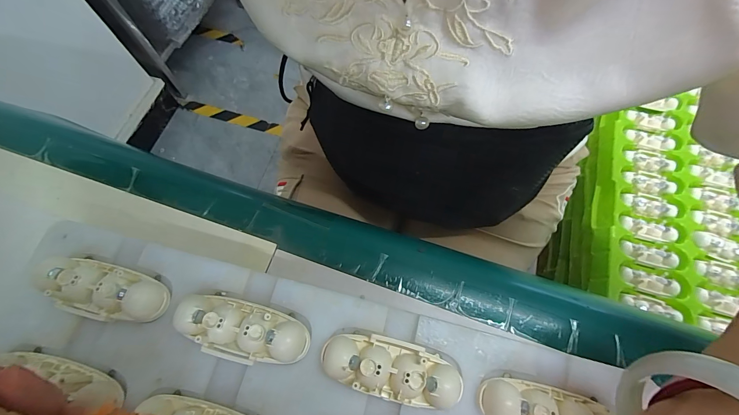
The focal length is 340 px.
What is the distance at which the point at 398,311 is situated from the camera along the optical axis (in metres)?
0.169

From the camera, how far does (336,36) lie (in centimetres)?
19.9

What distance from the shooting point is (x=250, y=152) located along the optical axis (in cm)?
117.3

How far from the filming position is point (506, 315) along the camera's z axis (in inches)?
7.33

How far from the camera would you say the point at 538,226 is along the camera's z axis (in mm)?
380

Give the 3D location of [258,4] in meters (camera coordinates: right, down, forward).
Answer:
(-0.058, -0.107, 0.177)

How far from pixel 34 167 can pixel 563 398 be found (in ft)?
1.064

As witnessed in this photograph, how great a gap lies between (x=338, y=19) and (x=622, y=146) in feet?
1.304

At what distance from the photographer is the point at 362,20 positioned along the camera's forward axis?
0.201m

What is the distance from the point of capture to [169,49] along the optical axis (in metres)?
1.111

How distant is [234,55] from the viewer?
1324 mm

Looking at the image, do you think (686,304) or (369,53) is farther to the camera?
(686,304)

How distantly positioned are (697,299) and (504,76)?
0.347 m

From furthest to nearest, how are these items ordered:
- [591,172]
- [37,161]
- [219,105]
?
[219,105] > [591,172] > [37,161]

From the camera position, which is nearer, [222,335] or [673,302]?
[222,335]

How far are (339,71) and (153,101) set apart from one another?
118.3 cm

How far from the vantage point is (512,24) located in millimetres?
184

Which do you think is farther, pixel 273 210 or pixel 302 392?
pixel 273 210

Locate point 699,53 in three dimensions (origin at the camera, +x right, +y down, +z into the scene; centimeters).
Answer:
(13.9, -6.5, 14.2)

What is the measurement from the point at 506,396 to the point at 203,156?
123.9 cm

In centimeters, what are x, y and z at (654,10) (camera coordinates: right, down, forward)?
(13.1, -9.1, 15.6)

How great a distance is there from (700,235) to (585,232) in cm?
10.8

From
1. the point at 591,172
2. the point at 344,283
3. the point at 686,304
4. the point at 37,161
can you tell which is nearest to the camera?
the point at 344,283
